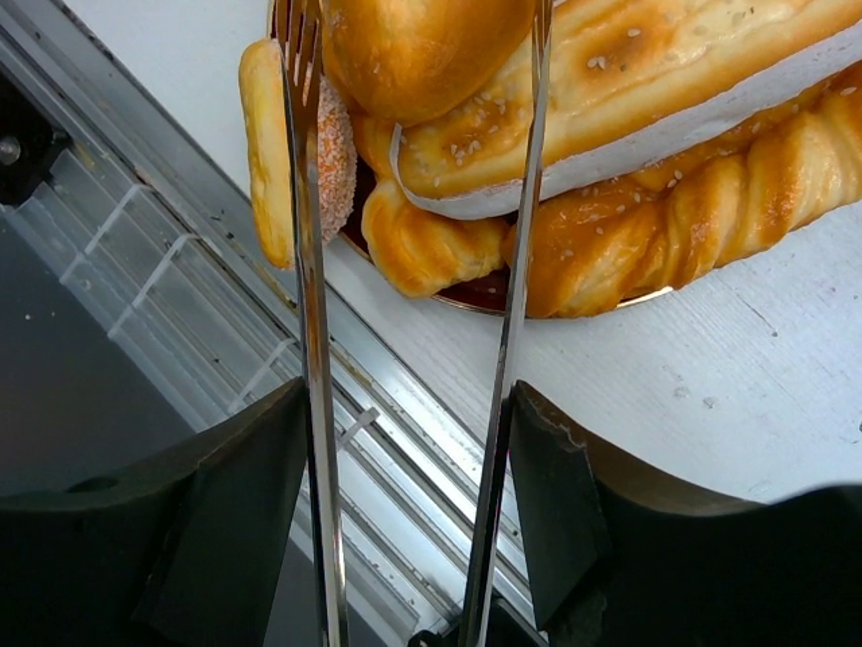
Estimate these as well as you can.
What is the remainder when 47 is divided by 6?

The remainder is 5.

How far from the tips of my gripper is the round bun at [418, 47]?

12.1 centimetres

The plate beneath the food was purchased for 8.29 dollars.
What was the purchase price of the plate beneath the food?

The plate was purchased for 8.29 dollars.

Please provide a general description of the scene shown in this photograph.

Several golden-brown baked goods are gathered on a plate resting on a white surface. Two long metal utensils held in dark mounts extend over them from the bottom of the picture. A metal rail and some translucent plastic structure run diagonally across the left side.

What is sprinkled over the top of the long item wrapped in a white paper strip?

It is sprinkled with pale seeds that resemble sesame seeds.

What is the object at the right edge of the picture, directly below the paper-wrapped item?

It is a golden-brown baked item with a twisted shape.

